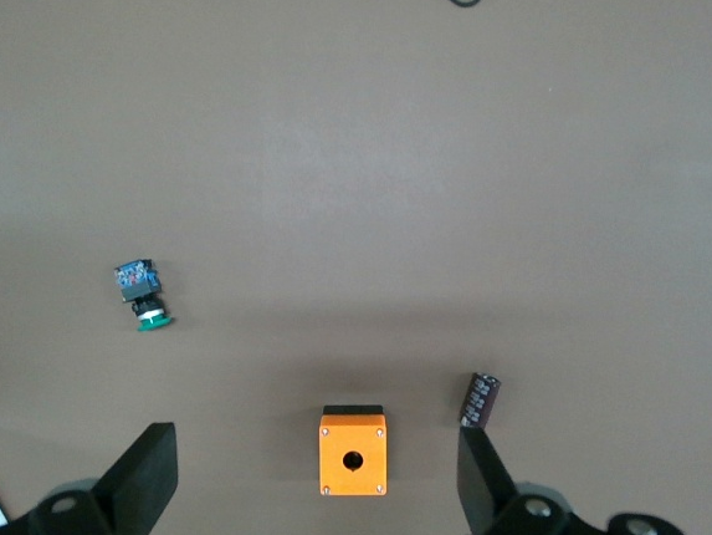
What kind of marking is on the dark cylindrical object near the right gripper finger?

Pale printed lettering

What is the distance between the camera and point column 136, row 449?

Roughly 13.1 centimeters.

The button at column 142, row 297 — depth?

Roughly 54.2 centimeters.

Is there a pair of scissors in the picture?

No, there isn't.

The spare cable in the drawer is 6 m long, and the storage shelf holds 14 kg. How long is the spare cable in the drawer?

The spare cable is 6 m long.

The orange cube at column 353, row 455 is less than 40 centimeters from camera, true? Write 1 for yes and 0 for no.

0

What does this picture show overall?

A plain grey-beige surface with a few small parts on it, seen from above between two black gripper fingers.

